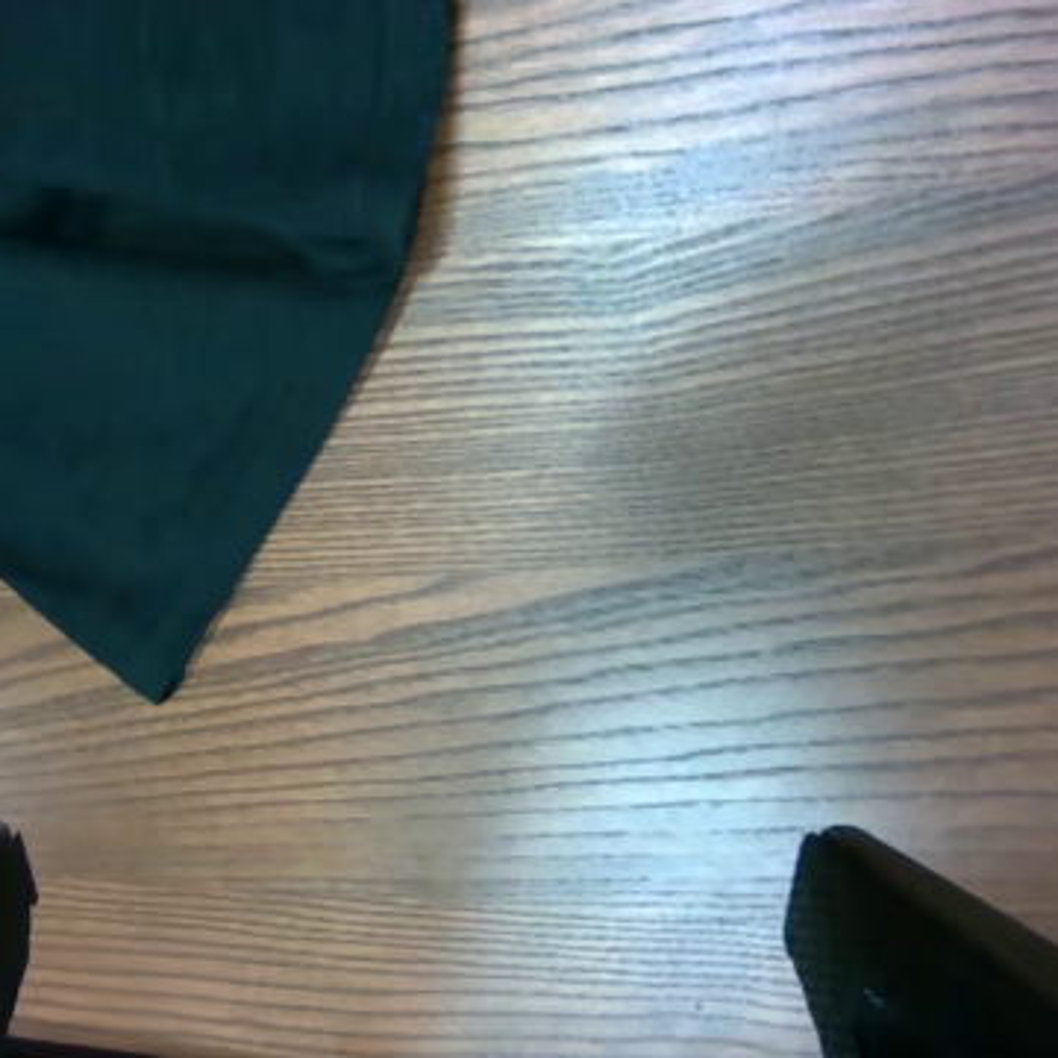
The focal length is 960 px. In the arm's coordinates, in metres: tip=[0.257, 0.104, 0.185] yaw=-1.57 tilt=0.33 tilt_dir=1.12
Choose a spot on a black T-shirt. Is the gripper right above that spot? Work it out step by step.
Black T-shirt: at (27, 221)
Spot straight below the gripper: (612, 464)
Gap right in the picture ≈ -0.196 m
Gap up in the picture ≈ 0.066 m
Picture right, in the arm's axes = (cos(yaw), sin(yaw)) = (cos(-1.57), sin(-1.57)) = (0.001, -1.000)
Picture up, in the arm's axes = (-sin(yaw), cos(yaw)) = (1.000, 0.001)
Move = gap right × picture right + gap up × picture up = -0.196 × (0.001, -1.000) + 0.066 × (1.000, 0.001) = (0.066, 0.196) m
Target = tip + move = (0.257, 0.104) + (0.066, 0.196) = (0.323, 0.300) m
Distance to move = √(0.066² + 0.196²) = 0.207 m
Lined up (within 0.02 m)? 0.207 ≥ 0.02, so no
